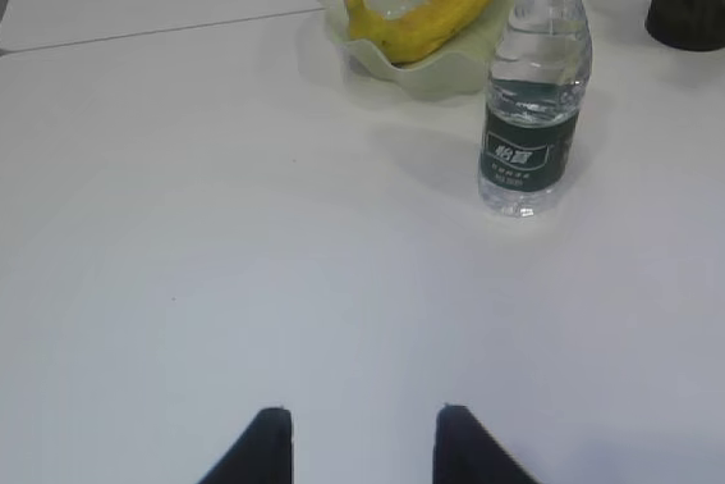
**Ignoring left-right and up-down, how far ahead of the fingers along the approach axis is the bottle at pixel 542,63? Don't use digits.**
two hundred eighty-six millimetres

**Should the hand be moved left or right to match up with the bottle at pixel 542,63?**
right

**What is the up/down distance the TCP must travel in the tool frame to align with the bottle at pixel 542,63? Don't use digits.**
up by sixty-five millimetres

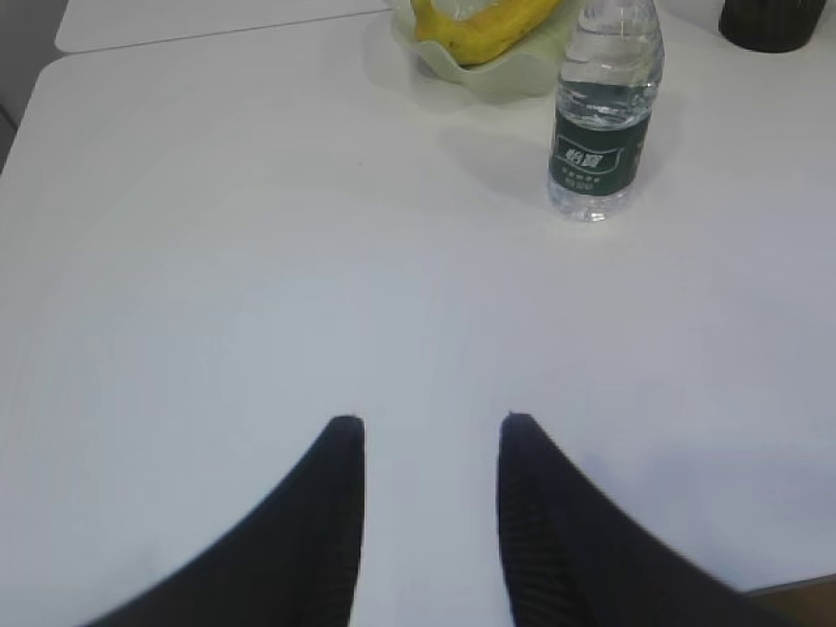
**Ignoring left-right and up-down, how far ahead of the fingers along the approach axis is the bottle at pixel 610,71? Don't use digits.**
two hundred eighty-eight millimetres

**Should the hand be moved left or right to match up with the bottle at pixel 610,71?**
right

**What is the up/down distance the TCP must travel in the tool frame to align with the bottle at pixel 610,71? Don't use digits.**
up by sixty-one millimetres

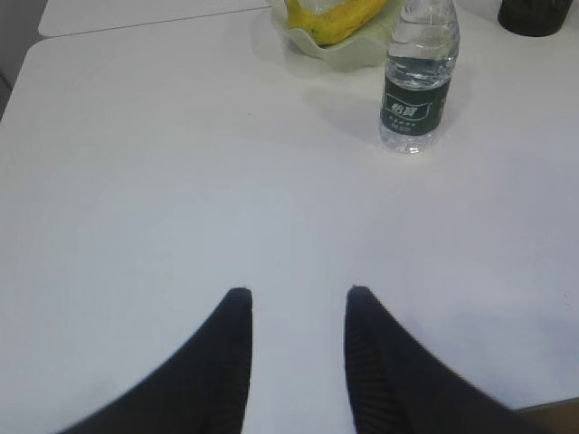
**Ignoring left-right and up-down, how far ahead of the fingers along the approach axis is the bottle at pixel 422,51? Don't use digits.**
two hundred eighty-nine millimetres

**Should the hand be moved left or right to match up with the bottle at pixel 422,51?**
right

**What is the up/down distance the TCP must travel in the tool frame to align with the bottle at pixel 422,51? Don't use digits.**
up by fifty-nine millimetres

